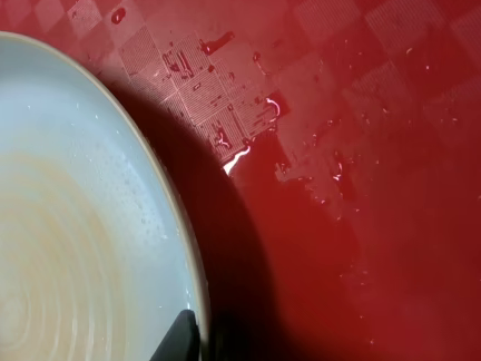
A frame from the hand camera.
> Which lateral direction should the end effector move to get clear of the streaked plate at <20, 251>?
1: right 2: left
1
> As the picture shows it, must the tray at <355, 162> be moved right or left so that it lines up with the unmoving gripper?
1: right 2: left
2
> What is the depth of the tray at <355, 162> relative to the streaked plate at <20, 251>, as seen from the camera: closer or farther?
1: closer 2: farther
1
